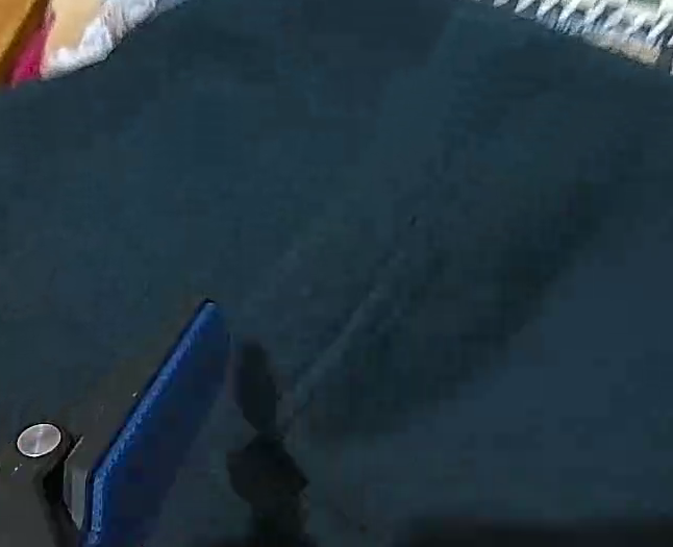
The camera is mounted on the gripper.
- measured depth of pixel 131,278: 214 mm
- true distance pixel 491,351 to the folded pants at 477,243: 28 mm
- the folded pants at 477,243 depth value: 160 mm
- camera depth of pixel 613,194: 158 mm
- range pixel 607,308 to pixel 131,278: 151 mm
- pixel 571,134 z distance from camera: 167 mm
- viewer distance to pixel 607,308: 149 mm
